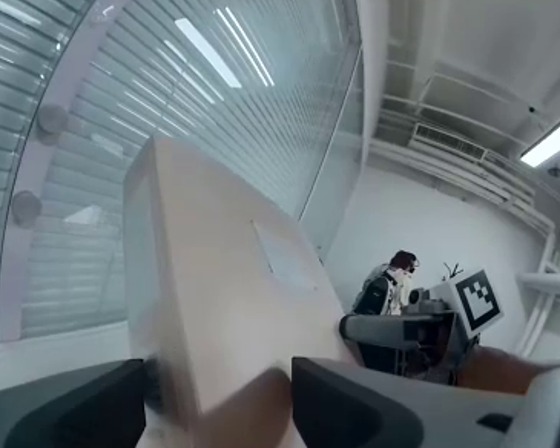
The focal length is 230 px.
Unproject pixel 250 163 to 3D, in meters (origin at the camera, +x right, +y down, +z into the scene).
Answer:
(-0.074, -0.164, 0.617)

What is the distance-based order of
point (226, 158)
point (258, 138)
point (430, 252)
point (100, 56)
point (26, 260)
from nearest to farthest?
1. point (26, 260)
2. point (100, 56)
3. point (226, 158)
4. point (258, 138)
5. point (430, 252)

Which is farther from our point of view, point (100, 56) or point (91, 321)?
point (91, 321)

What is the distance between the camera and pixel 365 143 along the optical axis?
2.695 meters

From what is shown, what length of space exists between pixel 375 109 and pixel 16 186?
3.063 meters

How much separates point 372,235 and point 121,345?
3344 mm

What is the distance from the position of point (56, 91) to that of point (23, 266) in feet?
0.666

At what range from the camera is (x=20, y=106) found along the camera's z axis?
5.23 inches

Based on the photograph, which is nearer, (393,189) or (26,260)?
(26,260)

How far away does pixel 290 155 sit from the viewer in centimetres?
84.2

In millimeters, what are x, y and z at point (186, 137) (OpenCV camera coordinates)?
(-161, -161, 385)

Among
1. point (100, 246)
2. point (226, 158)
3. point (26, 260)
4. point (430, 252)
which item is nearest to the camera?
point (26, 260)

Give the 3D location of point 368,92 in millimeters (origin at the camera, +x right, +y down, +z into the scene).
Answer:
(778, -1089, 1868)

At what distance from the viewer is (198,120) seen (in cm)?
39.8

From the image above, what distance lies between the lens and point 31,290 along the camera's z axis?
0.611 feet

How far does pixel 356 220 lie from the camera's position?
3332mm

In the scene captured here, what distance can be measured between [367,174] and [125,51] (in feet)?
11.699

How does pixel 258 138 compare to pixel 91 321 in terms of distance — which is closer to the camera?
pixel 91 321

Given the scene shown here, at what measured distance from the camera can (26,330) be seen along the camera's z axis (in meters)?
0.176

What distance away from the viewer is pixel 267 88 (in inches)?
22.28

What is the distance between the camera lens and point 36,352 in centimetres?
16.4

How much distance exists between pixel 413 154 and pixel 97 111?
3464 mm

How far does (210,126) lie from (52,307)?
42.8cm
